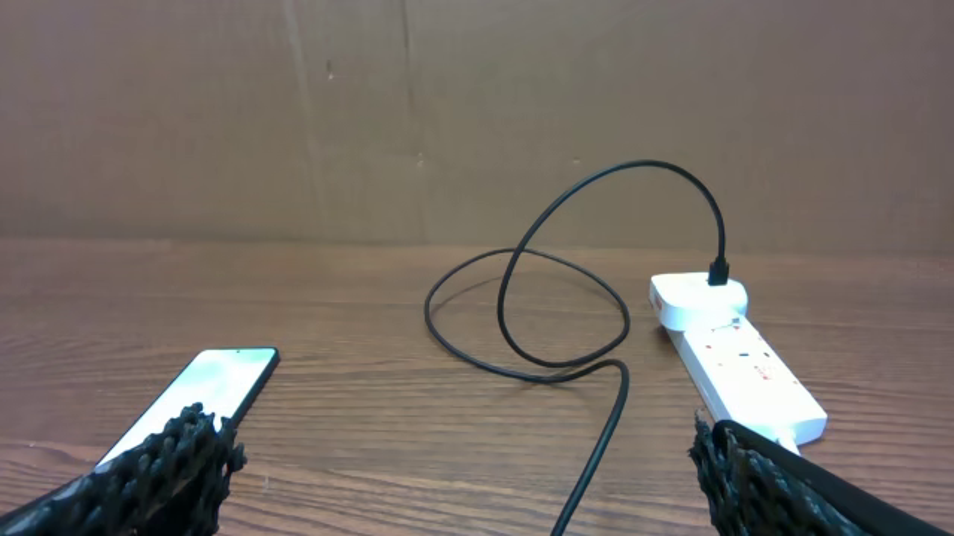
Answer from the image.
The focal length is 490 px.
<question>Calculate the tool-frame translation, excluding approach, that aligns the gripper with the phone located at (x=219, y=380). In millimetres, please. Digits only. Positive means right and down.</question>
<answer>(-208, 177)</answer>
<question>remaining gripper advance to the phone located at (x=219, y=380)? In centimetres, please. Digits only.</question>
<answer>24.5</answer>
